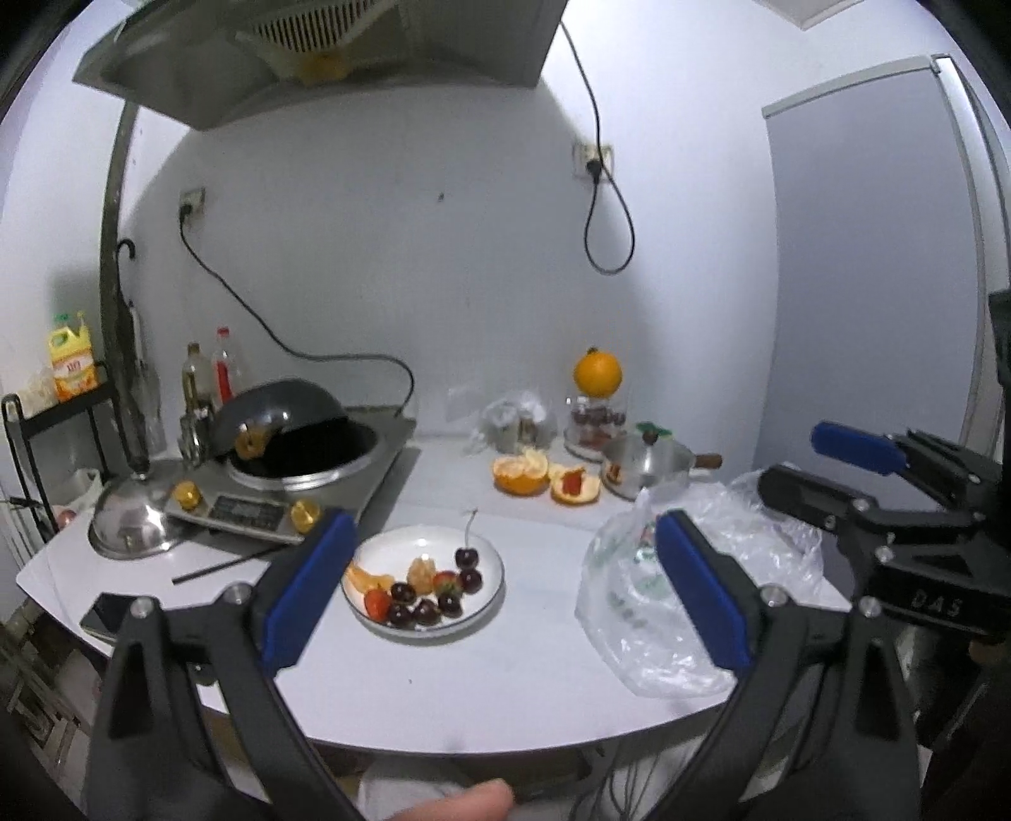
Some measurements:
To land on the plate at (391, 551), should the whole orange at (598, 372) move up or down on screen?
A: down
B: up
A: down
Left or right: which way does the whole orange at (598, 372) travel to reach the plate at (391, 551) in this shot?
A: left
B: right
A: left
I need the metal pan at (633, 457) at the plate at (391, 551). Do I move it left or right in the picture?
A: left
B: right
A: left
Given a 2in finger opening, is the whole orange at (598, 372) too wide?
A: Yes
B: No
A: Yes
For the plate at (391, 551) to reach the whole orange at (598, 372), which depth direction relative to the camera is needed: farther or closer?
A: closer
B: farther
B: farther
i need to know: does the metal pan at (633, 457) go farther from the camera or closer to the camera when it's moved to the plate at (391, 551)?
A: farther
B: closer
B: closer
